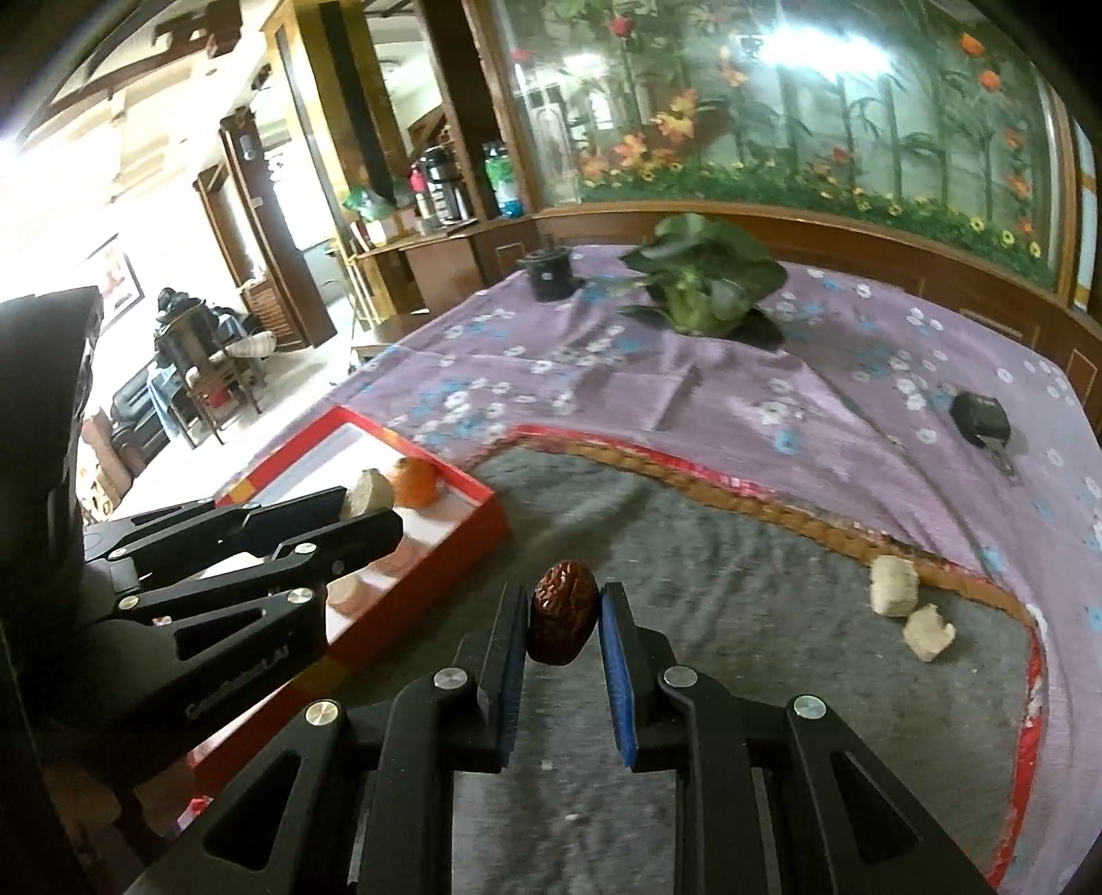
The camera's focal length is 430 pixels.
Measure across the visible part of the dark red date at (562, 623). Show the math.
Real size ≈ 3.0 cm
Edge pixels: (558, 666), (569, 560)
Apparent size = √((569 - 558)² + (666 - 560)²) = 107 px
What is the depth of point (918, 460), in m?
0.214
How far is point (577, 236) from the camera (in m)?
1.254
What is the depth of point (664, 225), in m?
0.331
